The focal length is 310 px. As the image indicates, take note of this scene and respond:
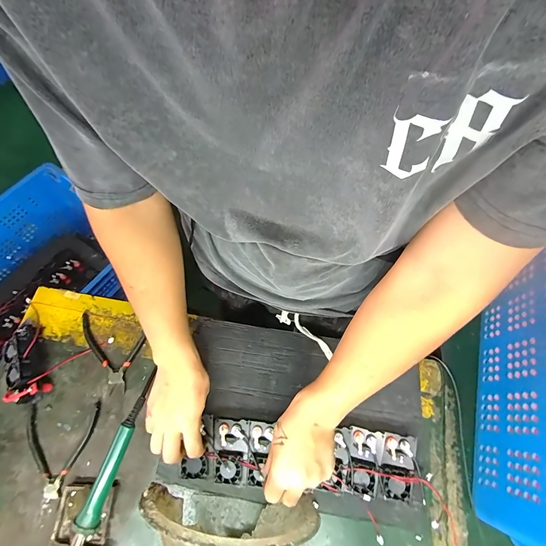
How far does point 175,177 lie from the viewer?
30.1cm

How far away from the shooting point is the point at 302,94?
0.210m

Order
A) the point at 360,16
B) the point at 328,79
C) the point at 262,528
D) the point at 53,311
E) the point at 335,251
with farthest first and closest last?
1. the point at 53,311
2. the point at 262,528
3. the point at 335,251
4. the point at 328,79
5. the point at 360,16

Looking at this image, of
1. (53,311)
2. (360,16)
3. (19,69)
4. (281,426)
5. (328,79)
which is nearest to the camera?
(360,16)

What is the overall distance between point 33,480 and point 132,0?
2.027 ft

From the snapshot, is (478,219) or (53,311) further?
(53,311)

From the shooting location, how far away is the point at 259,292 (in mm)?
439

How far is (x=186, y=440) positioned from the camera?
41.5 cm

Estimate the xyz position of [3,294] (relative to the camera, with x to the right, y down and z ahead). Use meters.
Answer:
(-0.691, 0.056, 0.799)

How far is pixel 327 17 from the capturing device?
0.168 m

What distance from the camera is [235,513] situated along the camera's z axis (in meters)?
0.462

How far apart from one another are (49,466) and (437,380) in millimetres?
637

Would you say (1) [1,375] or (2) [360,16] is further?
(1) [1,375]

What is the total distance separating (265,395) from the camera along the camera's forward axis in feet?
1.713

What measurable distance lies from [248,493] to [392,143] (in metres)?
0.505

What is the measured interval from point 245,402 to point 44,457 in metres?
0.317

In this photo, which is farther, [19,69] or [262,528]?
[262,528]

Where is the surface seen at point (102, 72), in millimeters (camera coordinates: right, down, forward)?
(-116, -137, 213)

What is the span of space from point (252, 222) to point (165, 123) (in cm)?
12.5

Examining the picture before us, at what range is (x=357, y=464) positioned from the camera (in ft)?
1.528

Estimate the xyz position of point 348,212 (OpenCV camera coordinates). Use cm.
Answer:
(7.1, -5.7, 29.3)

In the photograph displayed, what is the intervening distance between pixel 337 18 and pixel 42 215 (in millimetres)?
1050

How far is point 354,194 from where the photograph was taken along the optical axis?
0.876 feet
